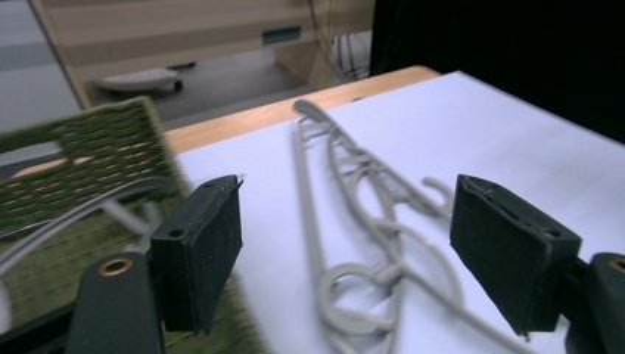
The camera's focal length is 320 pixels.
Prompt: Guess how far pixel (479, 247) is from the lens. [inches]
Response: 3.4 in

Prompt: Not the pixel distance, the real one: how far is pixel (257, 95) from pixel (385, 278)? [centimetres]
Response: 164.5 cm

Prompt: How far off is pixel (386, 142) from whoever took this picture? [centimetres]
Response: 47.9 cm

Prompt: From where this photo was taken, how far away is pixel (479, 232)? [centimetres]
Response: 8.7 cm

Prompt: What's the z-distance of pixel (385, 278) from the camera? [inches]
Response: 11.2 in

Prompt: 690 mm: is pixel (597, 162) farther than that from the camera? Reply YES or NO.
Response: NO

